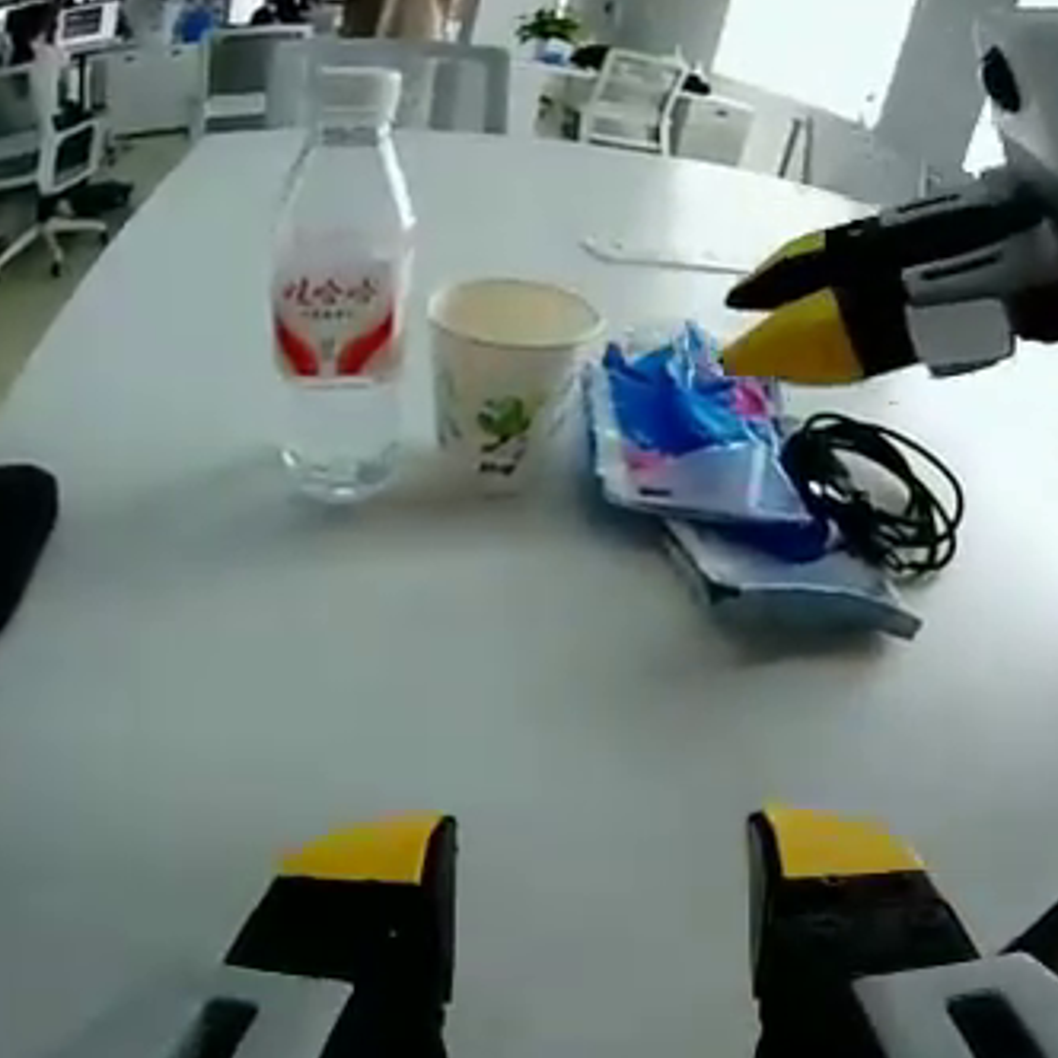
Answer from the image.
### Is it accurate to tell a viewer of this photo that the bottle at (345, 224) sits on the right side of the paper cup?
no

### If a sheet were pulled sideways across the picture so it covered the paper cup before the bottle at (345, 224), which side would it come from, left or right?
right

